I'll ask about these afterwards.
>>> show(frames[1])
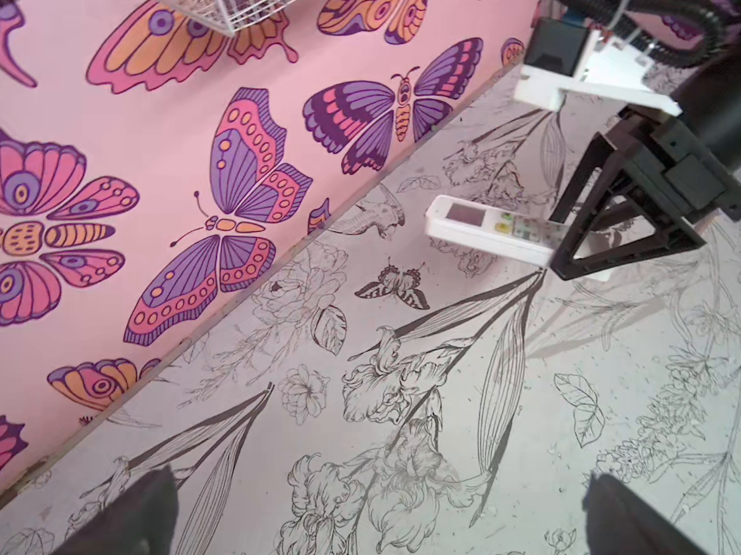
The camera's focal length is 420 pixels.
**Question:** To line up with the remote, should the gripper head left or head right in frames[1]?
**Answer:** right

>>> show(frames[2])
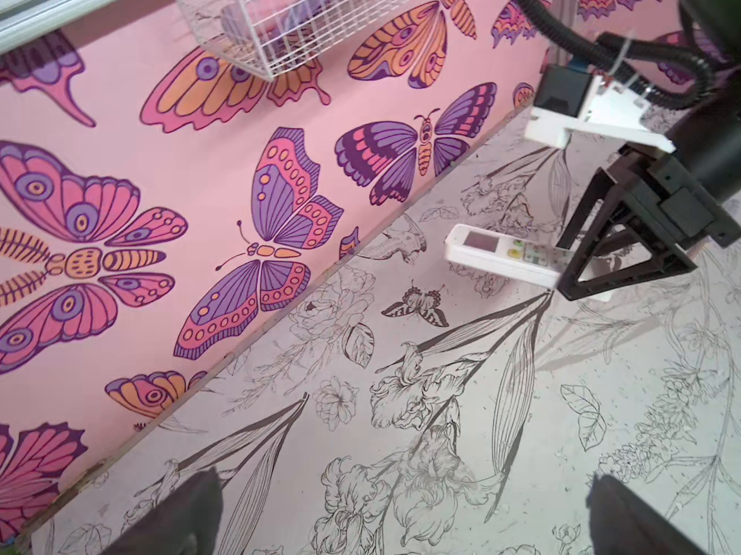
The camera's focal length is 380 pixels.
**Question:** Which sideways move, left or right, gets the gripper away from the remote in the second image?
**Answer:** left

